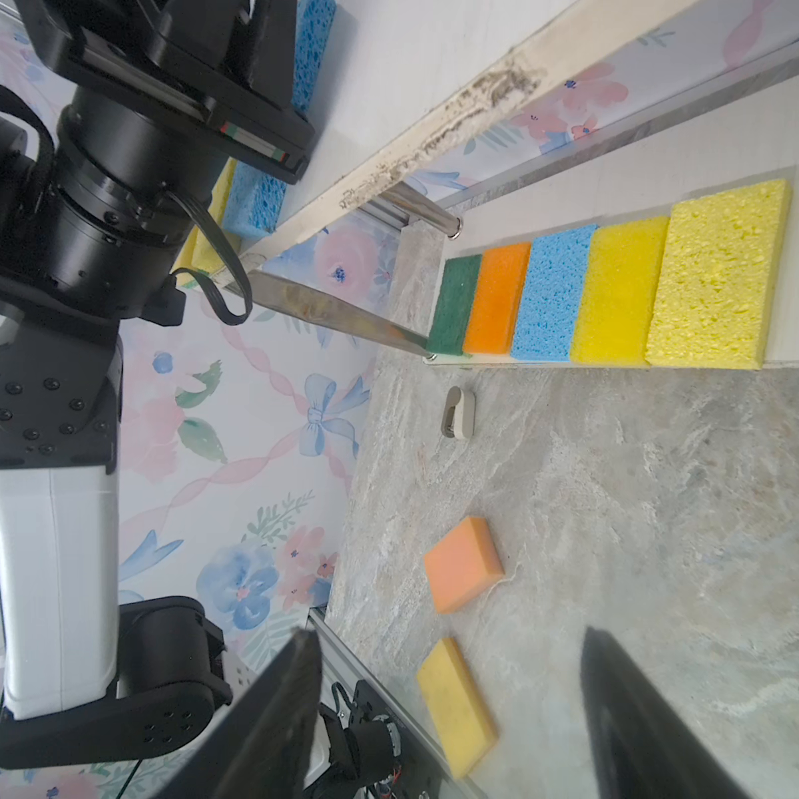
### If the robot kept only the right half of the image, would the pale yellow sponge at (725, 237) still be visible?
yes

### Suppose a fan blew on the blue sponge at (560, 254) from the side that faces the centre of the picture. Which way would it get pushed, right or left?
right

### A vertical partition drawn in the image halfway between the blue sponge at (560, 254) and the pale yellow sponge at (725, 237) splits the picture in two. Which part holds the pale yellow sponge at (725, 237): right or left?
right

